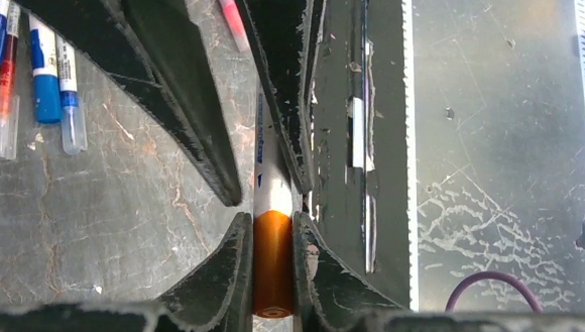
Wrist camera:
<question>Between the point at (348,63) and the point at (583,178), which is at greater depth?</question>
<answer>the point at (583,178)</answer>
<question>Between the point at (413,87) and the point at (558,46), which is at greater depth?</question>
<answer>the point at (558,46)</answer>
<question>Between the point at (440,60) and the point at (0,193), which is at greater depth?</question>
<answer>the point at (440,60)</answer>
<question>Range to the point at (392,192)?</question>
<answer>43.3 cm</answer>
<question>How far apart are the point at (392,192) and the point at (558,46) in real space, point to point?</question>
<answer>39.4 cm</answer>
